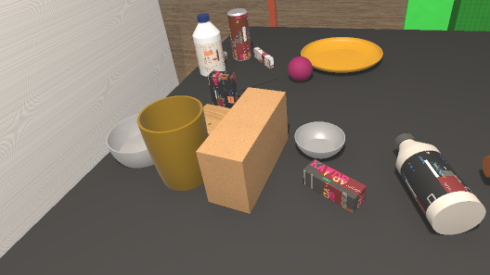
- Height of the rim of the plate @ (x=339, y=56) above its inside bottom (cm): 2
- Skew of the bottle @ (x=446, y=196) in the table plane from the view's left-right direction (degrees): 88
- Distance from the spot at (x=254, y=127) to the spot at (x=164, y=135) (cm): 13
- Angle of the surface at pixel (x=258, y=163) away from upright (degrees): 0
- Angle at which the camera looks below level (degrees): 38
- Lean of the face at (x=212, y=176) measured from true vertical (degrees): 0
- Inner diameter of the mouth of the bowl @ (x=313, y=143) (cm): 8
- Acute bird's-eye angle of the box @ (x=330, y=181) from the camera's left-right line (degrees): 46
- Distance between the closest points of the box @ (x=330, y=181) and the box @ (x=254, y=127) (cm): 6
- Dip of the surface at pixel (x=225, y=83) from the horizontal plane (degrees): 89
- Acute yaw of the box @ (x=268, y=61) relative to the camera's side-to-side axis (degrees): 66
